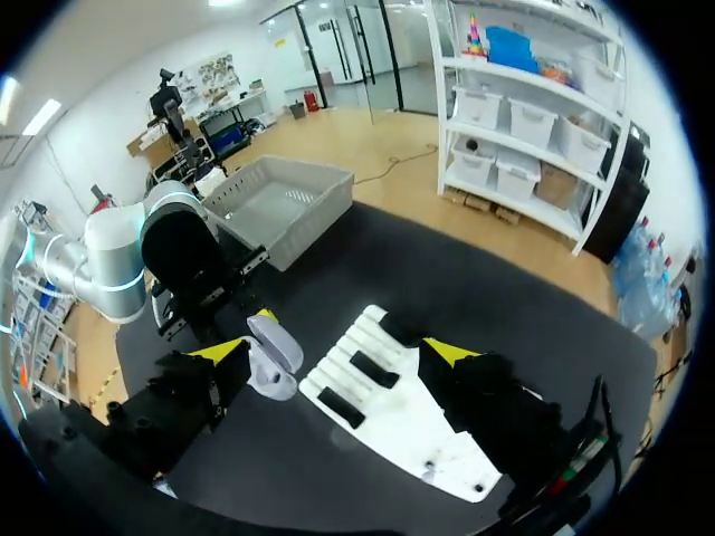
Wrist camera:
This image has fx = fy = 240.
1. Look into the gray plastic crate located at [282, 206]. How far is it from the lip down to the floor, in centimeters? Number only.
7.9
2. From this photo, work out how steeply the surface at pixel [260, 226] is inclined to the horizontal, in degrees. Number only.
3
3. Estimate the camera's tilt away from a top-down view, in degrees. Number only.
39
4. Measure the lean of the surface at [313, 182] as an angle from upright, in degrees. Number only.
10
